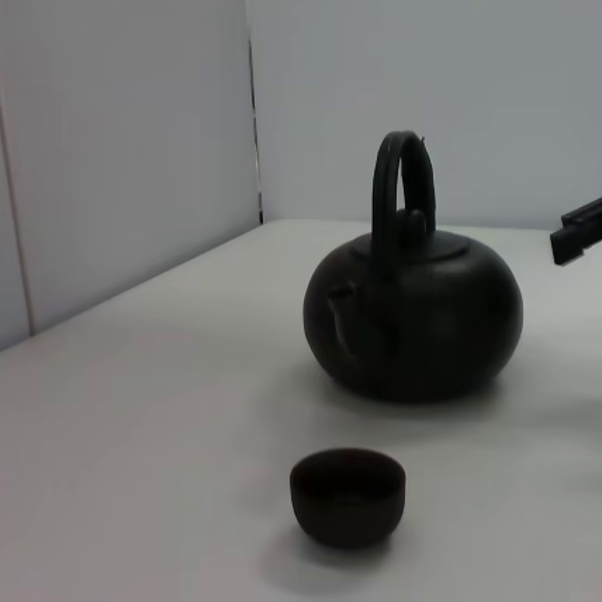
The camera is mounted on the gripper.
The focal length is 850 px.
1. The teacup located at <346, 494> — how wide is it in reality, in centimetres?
about 4.8 cm
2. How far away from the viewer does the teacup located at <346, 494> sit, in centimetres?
about 39.2 cm
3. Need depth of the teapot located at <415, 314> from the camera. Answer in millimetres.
about 471 mm
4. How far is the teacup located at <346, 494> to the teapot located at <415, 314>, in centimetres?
about 11.9 cm
